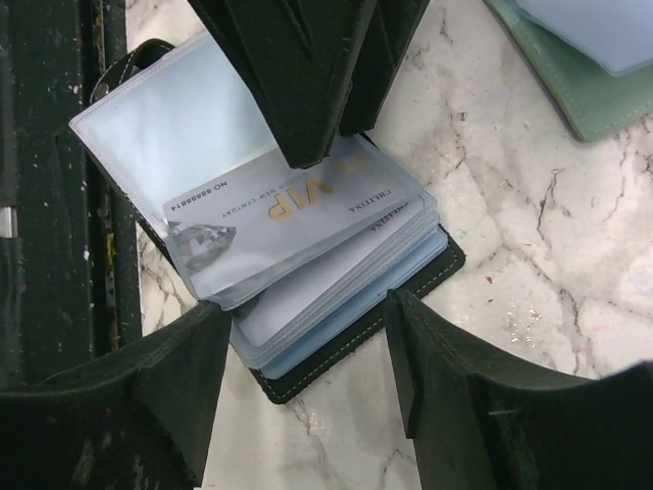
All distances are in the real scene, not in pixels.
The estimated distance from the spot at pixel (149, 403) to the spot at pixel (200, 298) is 58 mm.
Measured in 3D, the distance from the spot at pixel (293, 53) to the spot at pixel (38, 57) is 188 mm.
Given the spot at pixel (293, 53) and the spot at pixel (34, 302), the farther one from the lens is the spot at pixel (34, 302).
